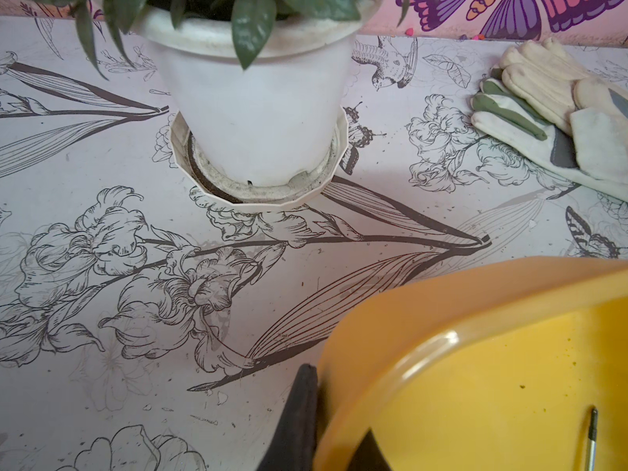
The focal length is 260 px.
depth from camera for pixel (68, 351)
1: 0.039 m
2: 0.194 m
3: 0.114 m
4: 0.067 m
2

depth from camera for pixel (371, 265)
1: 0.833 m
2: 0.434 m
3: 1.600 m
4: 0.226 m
4

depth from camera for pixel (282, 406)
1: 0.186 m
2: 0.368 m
1

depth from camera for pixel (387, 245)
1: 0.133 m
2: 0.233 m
2

